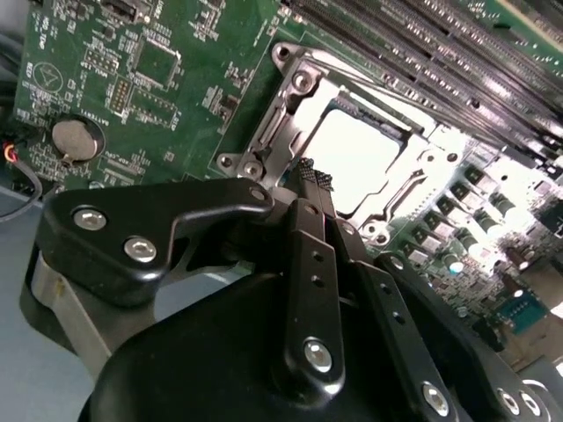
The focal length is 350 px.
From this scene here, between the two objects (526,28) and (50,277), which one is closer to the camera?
(50,277)

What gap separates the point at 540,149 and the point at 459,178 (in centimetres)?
3.6

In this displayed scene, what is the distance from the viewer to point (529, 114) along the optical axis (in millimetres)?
154

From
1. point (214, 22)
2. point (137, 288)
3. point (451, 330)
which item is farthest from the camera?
point (214, 22)

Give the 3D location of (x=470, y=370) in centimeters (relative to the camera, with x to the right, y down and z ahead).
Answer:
(4.6, 3.9, 8.3)

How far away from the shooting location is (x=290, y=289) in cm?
7.7

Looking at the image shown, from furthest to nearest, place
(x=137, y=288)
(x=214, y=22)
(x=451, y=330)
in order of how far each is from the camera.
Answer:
(x=214, y=22)
(x=451, y=330)
(x=137, y=288)

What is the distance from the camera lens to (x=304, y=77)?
14.5 centimetres

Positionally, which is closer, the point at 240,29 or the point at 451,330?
the point at 451,330

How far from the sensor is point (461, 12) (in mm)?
133

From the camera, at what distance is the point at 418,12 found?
13.4 cm

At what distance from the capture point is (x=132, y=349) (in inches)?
2.22

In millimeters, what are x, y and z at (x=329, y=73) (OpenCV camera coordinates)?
(21, -57, 146)

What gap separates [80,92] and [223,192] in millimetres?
99

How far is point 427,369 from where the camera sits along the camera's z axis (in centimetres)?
7.0

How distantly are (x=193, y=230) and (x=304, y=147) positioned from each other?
0.266 feet

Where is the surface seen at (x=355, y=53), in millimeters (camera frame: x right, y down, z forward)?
(31, -64, 143)

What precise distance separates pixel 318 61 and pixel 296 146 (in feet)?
0.121

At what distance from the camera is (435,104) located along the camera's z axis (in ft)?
0.505

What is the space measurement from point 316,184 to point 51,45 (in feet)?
0.410

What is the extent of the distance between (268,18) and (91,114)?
0.091 metres

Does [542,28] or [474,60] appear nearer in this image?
[542,28]

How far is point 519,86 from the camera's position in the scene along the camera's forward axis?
0.148m
